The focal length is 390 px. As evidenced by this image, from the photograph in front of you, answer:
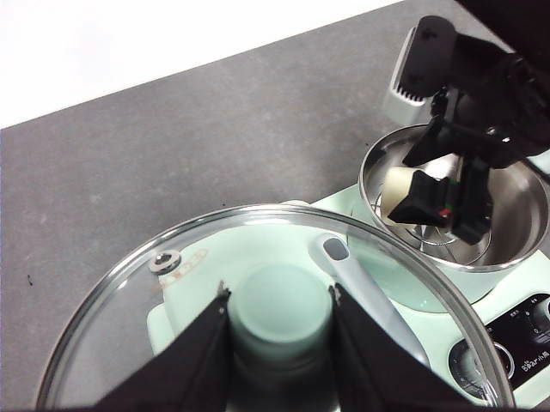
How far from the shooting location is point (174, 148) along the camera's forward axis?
0.56 metres

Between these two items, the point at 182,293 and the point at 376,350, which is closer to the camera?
the point at 376,350

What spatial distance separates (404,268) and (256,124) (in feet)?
1.47

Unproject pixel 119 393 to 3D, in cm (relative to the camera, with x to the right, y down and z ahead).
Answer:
(-2.9, 3.4, 7.0)

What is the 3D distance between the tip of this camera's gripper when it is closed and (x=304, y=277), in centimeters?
2.2

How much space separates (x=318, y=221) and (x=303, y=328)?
8.7cm

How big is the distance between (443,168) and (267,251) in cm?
28.4

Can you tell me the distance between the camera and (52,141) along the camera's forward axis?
1.847 feet

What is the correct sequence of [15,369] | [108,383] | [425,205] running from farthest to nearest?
1. [15,369]
2. [425,205]
3. [108,383]

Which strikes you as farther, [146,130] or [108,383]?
[146,130]

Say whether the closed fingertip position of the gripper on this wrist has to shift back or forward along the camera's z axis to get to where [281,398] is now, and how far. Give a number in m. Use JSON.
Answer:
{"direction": "back", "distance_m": 0.023}

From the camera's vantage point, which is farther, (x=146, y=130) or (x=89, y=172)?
(x=146, y=130)

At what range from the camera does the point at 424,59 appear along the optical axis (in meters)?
0.25

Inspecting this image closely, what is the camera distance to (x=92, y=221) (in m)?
0.48

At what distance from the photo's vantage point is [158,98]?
24.36 inches

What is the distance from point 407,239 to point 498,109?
0.504 ft

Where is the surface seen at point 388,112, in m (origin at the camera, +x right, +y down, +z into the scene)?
(0.076, -0.067, 0.279)

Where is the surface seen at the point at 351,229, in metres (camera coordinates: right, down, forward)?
(0.032, 0.010, 0.177)

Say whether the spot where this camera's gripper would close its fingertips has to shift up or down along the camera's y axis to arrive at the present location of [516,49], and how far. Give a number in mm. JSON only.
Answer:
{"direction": "up", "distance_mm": 111}

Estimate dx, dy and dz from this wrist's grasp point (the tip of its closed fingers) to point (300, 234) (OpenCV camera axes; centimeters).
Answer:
(0.7, -1.7, 5.1)

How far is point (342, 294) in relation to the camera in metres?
0.11

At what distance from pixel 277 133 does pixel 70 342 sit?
465 mm

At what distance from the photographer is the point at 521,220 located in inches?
13.79

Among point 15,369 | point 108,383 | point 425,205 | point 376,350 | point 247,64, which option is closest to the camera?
point 376,350

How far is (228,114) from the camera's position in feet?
1.96

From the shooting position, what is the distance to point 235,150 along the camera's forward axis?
55.4 cm

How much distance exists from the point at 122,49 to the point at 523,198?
0.55 m
